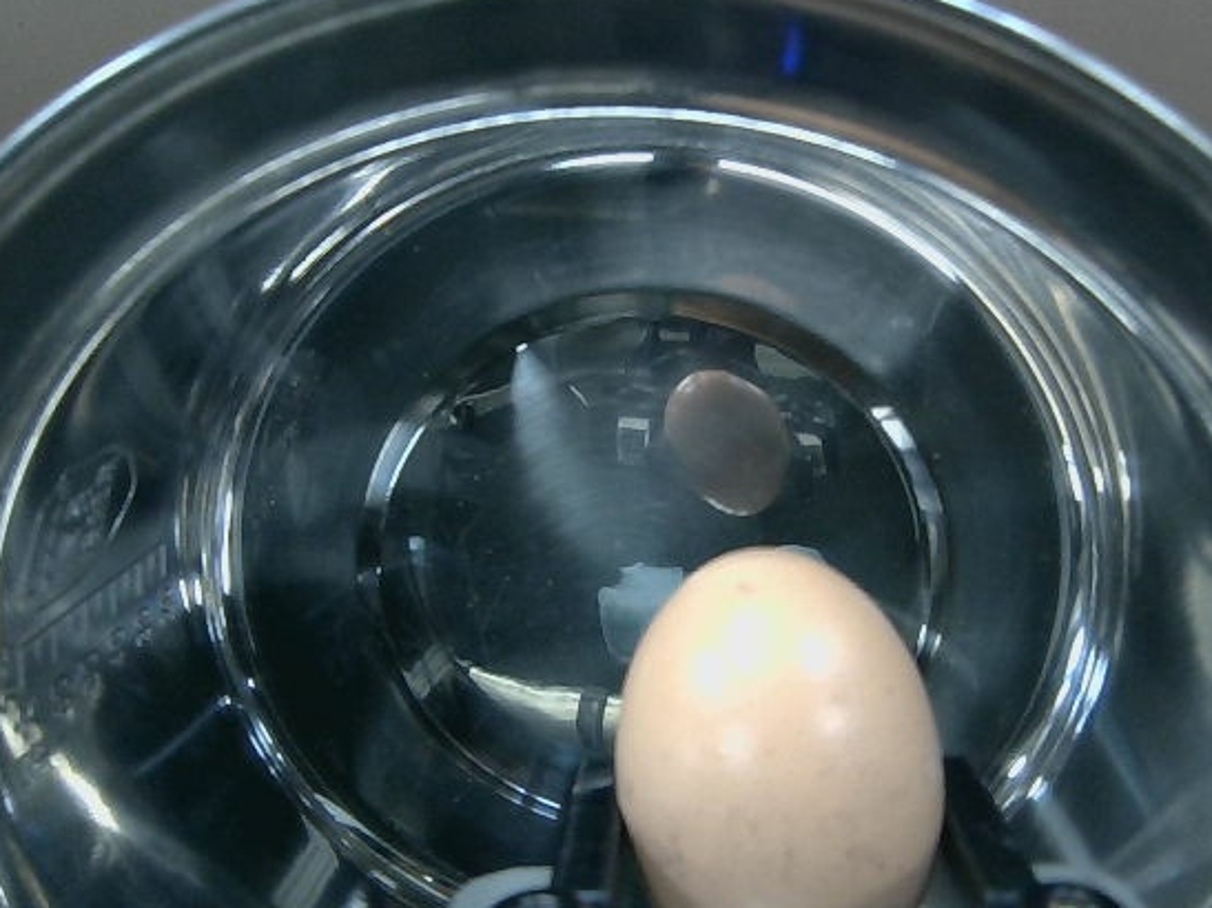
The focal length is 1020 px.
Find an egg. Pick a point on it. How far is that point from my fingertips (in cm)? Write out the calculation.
Where the fingertips would meet: at (772, 818), depth: about 16.0 cm
Egg: at (778, 758), depth: about 12.4 cm
Ahead = object depth - fingertip depth = 12.4 - 16.0 = -3.6 cm
Right of the fingertips: about -0.2 cm
Down from the fingertips: about -2.1 cm
Total distance = sqrt(ahead^2 + right^2 + down^2) = sqrt((-3.6)^2 + (-0.2)^2 + (-2.1)^2) = 4.2 cm
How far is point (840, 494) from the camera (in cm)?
23.7
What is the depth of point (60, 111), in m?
0.117
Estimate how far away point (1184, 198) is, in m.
0.131
